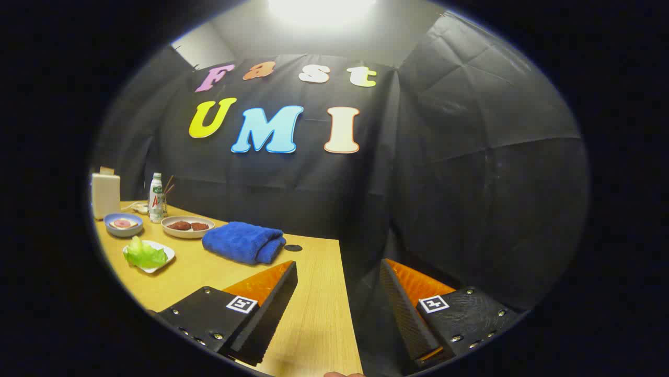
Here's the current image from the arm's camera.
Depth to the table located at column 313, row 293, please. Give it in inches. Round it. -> about 10 in
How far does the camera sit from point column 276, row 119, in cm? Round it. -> about 71 cm
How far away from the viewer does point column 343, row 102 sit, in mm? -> about 766 mm
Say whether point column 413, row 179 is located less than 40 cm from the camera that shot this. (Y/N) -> N
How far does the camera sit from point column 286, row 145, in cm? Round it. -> about 72 cm
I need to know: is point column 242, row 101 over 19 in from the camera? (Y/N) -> Y
